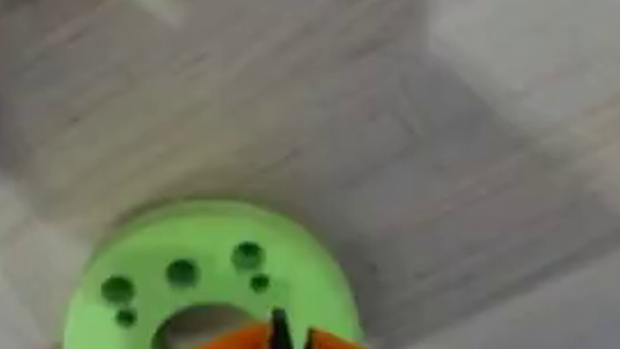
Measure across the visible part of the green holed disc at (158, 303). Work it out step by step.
Real size ~ 7.9 cm
Edge pixels: (65, 332), (329, 253)
Apparent size = sqrt((329 - 65)**2 + (332 - 253)**2) = 276 px
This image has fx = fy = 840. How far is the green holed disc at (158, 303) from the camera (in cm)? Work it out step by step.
Depth = focal length * real size / apparent size = 840 * 7.9 / 276 = 24.0 cm
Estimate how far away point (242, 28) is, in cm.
22.4
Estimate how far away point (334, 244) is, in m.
0.26
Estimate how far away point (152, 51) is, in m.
0.23
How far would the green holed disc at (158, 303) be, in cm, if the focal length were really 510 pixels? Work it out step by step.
Depth = focal length * real size / apparent size = 510 * 7.9 / 276 = 14.6 cm
